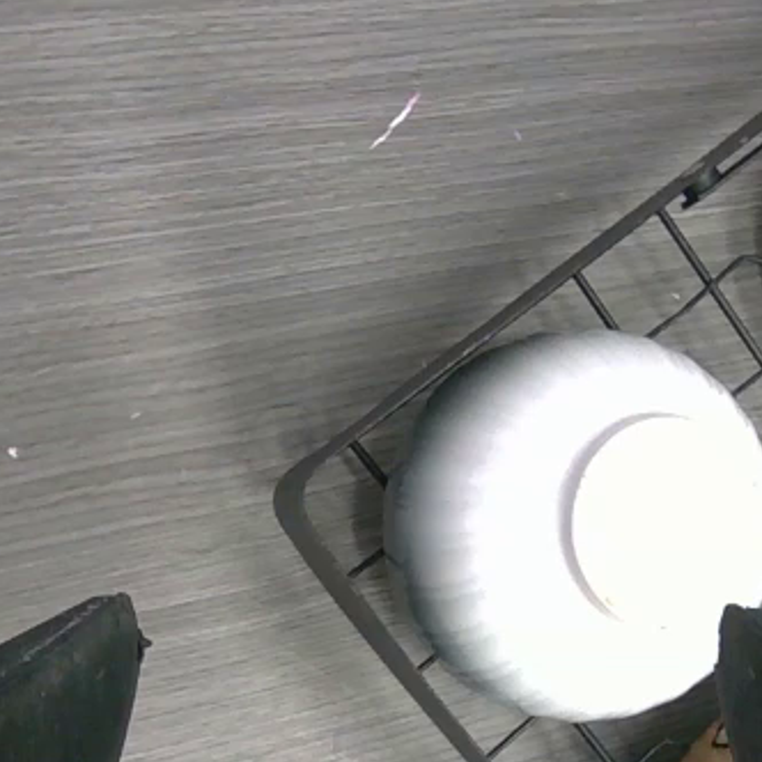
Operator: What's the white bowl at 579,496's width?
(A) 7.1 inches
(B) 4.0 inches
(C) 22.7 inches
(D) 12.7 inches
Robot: (B)
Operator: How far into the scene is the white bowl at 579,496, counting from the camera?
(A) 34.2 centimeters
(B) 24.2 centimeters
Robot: (B)
